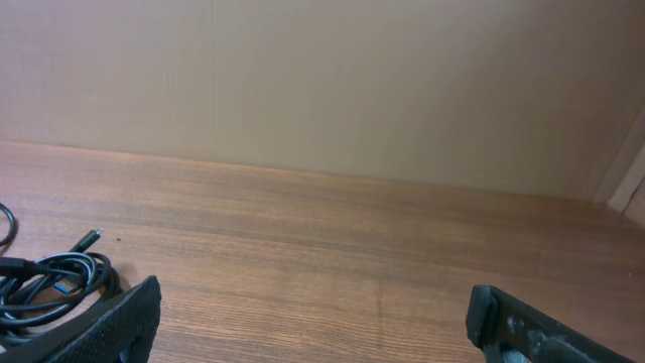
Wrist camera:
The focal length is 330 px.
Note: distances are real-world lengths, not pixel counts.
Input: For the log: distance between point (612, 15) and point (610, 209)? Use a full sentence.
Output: In the real scene, point (612, 15) and point (610, 209) are separated by 34.0 cm, point to point.
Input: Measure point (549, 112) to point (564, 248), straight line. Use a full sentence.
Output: A string stretched from point (549, 112) to point (564, 248) would measure 24.6 cm.
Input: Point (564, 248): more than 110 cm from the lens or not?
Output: No
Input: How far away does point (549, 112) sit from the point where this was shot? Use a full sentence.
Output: From the lens, point (549, 112) is about 57.2 cm away.
